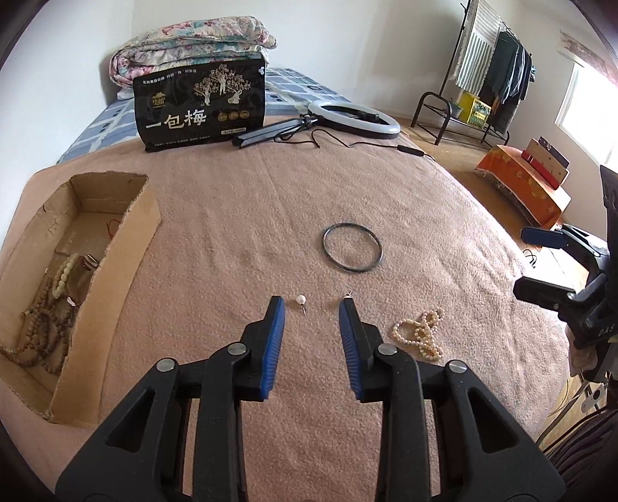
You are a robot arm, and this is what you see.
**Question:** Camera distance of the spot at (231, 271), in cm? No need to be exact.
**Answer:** 22 cm.

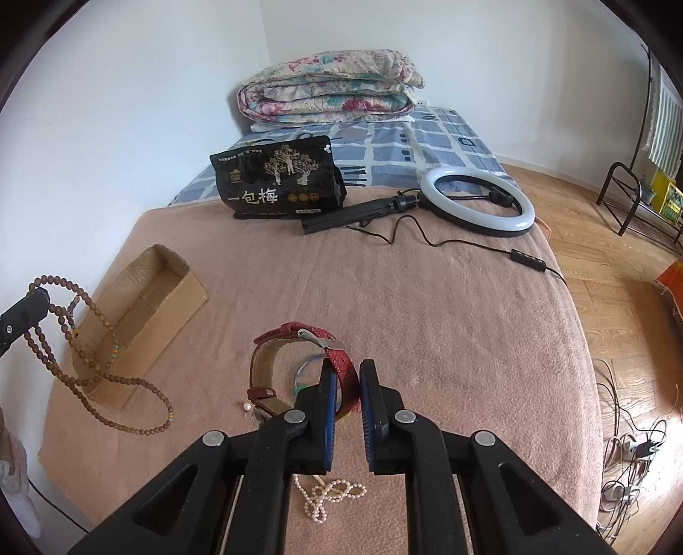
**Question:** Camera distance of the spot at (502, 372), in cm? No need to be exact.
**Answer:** 26 cm.

